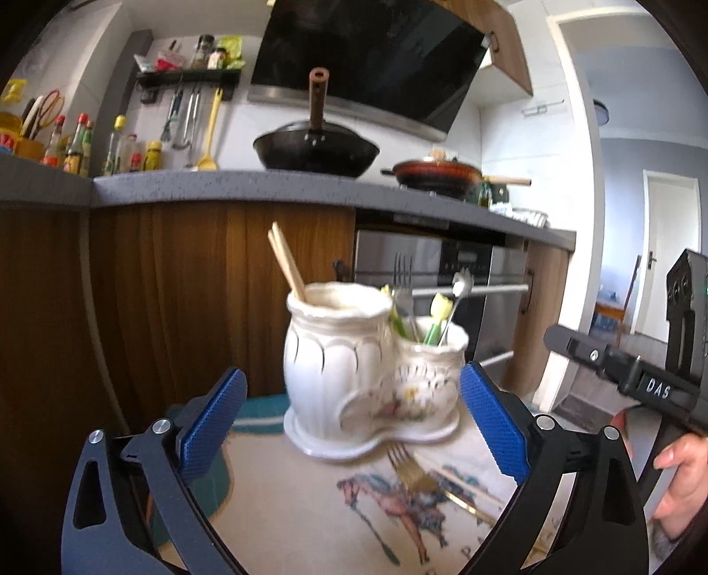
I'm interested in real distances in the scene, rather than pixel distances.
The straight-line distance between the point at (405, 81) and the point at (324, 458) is 119.8 centimetres.
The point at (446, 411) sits 22.9 centimetres from the camera.
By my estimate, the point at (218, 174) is 32.1 centimetres from the camera.
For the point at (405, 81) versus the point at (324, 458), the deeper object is the point at (405, 81).
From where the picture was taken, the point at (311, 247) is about 43.5 centimetres away.
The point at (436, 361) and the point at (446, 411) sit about 5.9 centimetres from each other.
